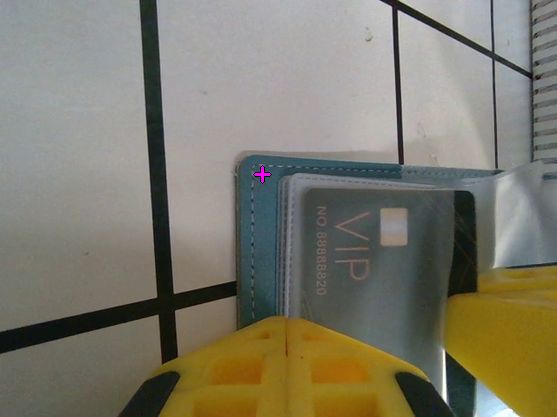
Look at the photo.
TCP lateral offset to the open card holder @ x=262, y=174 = 0.005 meters to the left
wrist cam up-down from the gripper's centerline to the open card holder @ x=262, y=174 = 0.040 meters up
